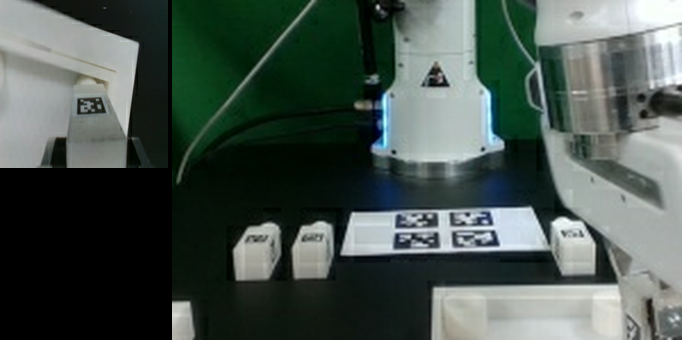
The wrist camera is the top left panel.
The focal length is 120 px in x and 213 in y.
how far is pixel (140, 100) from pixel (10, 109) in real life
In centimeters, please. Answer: About 16.6 cm
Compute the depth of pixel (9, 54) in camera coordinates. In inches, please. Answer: About 5.5 in
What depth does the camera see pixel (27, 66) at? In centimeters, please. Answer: About 14.3 cm
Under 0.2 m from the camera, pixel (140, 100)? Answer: Yes
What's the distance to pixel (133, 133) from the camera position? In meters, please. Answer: About 0.163 m
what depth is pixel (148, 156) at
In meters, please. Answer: About 0.168 m
